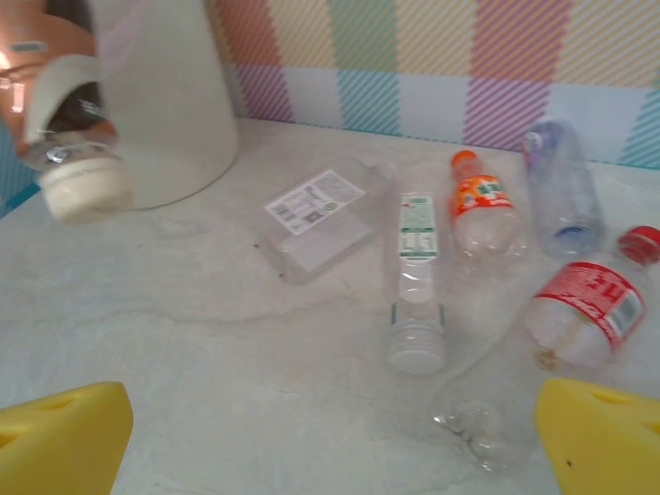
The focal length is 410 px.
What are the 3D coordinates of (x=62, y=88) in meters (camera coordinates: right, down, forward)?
(-0.102, -0.062, 0.155)

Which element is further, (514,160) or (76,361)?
(514,160)

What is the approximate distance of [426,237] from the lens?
1.100ft

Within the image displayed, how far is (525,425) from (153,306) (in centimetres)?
34.6

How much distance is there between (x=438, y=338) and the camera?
29.6cm

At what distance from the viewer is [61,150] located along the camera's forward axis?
0.505 ft

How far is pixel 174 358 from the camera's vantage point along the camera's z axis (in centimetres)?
36.3

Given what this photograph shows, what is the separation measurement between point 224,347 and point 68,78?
10.17 inches

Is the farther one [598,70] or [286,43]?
[286,43]

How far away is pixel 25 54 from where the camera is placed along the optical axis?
151 millimetres

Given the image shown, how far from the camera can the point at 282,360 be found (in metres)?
0.346

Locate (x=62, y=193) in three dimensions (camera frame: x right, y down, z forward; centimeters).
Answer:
(-10.1, -2.1, 15.4)

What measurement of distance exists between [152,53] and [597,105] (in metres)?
0.465

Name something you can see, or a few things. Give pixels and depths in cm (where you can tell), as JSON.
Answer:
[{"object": "green-label bottle", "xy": [418, 278], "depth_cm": 32.0}, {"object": "crushed clear bottle", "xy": [474, 423]}, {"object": "white label", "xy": [315, 222], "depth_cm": 38.0}]

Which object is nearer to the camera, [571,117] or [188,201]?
[571,117]

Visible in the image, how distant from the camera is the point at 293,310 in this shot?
379 millimetres

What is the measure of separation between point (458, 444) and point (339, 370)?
102 millimetres

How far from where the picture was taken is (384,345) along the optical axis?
0.340 m
